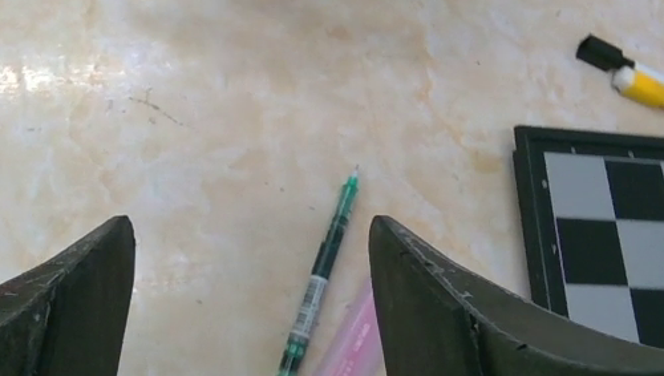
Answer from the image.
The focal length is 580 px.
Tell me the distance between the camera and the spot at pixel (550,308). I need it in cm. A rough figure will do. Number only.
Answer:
30
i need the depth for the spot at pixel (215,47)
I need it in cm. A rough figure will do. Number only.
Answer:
32
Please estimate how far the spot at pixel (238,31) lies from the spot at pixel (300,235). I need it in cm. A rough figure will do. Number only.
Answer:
12
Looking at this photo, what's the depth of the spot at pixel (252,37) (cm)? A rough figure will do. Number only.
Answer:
33
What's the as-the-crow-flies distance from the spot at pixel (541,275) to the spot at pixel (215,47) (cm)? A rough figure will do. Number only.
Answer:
21
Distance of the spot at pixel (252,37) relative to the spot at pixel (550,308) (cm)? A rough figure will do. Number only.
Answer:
21
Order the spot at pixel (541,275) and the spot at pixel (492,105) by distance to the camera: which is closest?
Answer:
spot at pixel (541,275)
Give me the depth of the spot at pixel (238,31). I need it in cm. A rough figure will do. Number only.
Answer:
33
